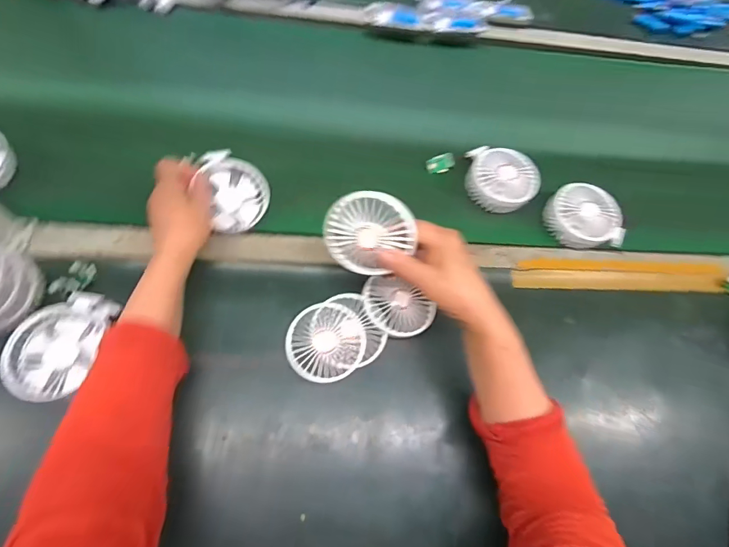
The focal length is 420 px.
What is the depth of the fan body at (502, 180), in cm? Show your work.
Edge pixels: (464, 180), (541, 180)
Real size ≈ 10.9 cm
Apparent size = 541 - 464 = 77 px
Distance = focal length * real size / apparent size = 420 * 10.9 / 77 = 59.5 cm
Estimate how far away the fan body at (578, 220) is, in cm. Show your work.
Edge pixels: (542, 215), (623, 215)
Real size ≈ 11.3 cm
Apparent size = 623 - 542 = 81 px
Distance = focal length * real size / apparent size = 420 * 11.3 / 81 = 58.6 cm
